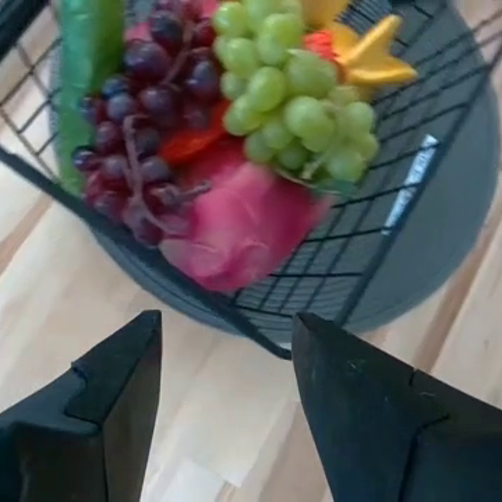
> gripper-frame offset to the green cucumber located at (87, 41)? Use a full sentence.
To touch the green cucumber located at (87, 41), the robot must shift its gripper 0.067 m left, 0.080 m up and 0.163 m forward.
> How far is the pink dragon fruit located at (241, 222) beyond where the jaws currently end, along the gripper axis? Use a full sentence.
Ignoring sideways offset, the pink dragon fruit located at (241, 222) is ahead of the fingertips along the approach axis by 0.150 m.
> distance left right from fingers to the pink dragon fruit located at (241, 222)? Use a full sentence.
The arm's lateral step to align the jaws with the pink dragon fruit located at (241, 222) is 0.016 m right.
